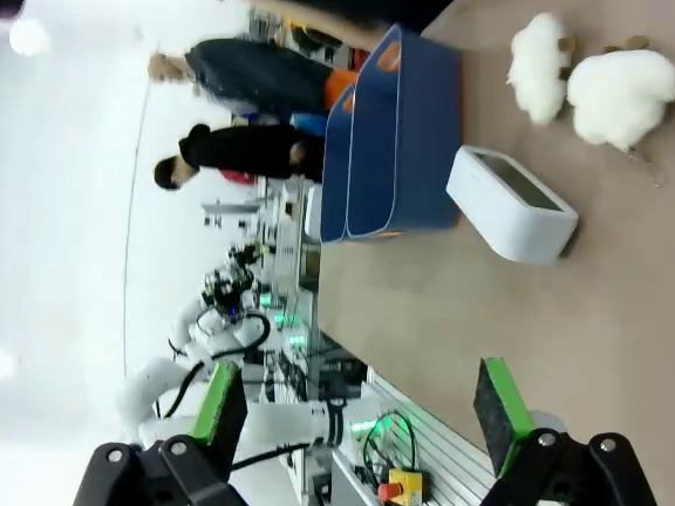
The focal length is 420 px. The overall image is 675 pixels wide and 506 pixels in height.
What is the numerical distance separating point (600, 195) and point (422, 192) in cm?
22.6

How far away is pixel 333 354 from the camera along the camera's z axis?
229.1 cm

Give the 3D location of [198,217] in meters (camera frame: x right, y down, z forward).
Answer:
(-1.467, -0.377, 4.315)

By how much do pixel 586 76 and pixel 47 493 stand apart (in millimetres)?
4783

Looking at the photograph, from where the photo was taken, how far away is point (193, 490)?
0.273ft

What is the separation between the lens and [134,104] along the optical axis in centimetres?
402.1

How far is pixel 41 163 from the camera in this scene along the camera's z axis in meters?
3.716

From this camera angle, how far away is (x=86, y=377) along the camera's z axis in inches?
156.17

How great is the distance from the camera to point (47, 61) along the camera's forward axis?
363.1cm

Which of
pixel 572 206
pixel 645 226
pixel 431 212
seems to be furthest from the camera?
pixel 431 212

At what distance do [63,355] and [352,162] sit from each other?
4.589m

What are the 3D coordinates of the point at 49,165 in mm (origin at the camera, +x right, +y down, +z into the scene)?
(-3082, -930, 3749)

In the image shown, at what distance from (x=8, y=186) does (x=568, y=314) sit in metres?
5.059

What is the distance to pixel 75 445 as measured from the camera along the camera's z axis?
3898mm

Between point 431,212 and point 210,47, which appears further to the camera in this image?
point 210,47

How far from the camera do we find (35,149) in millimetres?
3679

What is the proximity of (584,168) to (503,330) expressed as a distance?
0.614ft

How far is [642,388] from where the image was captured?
234 millimetres

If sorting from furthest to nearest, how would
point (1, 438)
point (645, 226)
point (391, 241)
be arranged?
point (1, 438), point (391, 241), point (645, 226)

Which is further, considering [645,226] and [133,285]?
[133,285]

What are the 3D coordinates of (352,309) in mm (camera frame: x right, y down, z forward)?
(33, 129, 956)

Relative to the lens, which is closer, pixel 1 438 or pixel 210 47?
pixel 210 47

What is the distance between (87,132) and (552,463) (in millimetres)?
4852
